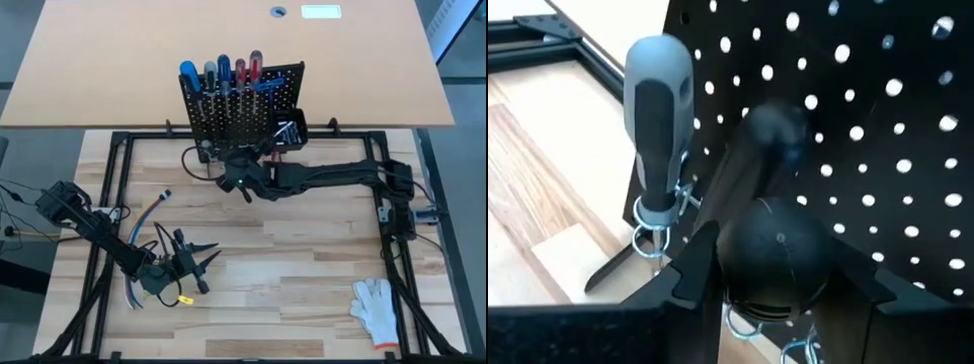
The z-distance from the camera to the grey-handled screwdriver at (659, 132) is 13.1 centimetres.
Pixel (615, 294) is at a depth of 27.6 centimetres.
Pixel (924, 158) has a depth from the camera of 13.6 centimetres.
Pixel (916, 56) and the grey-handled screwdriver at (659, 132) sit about 10.1 centimetres from each other.
